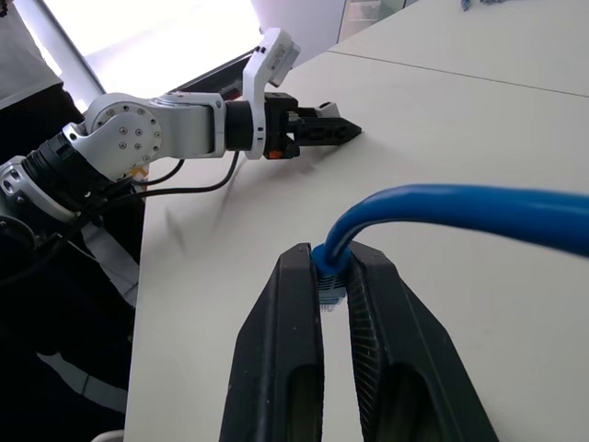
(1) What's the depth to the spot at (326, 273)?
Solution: Approximately 0.087 metres.
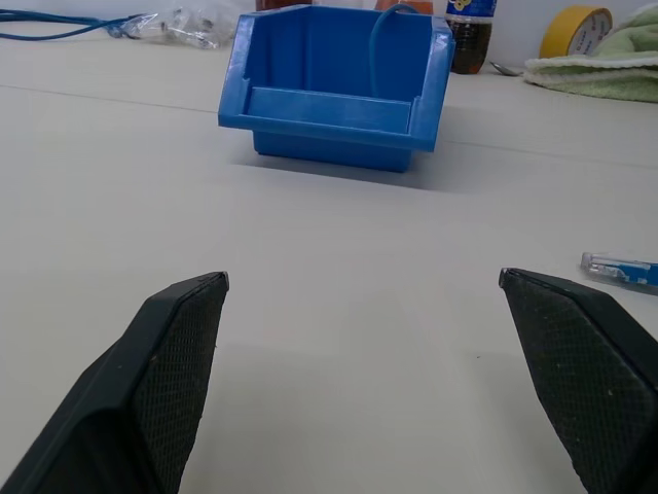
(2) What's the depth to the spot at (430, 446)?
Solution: Approximately 0.105 metres.
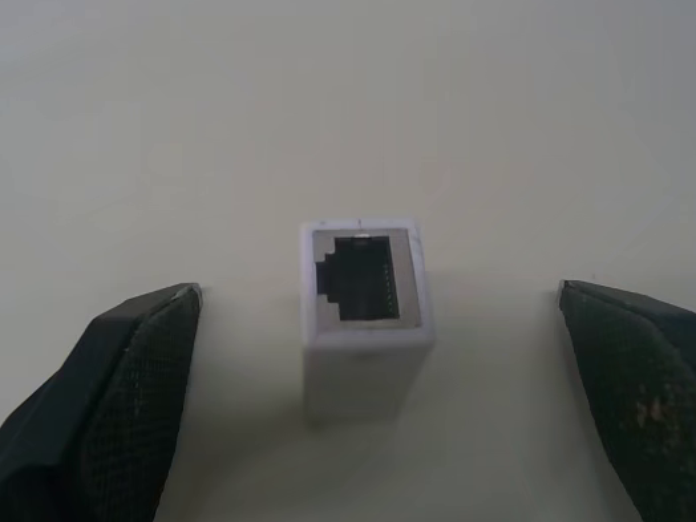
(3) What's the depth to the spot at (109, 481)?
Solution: Approximately 0.063 metres.
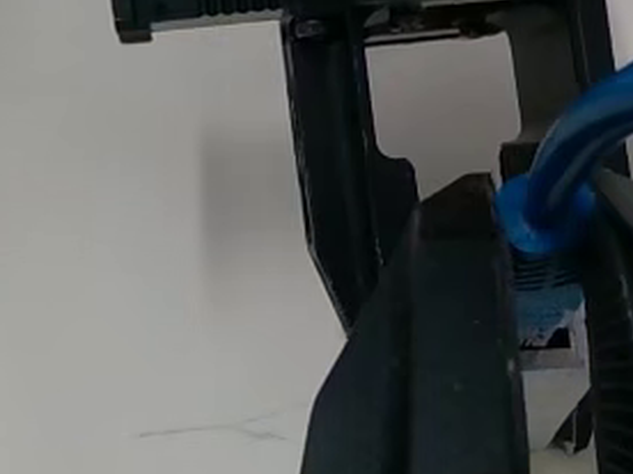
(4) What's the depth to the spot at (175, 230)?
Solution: Approximately 0.196 metres.
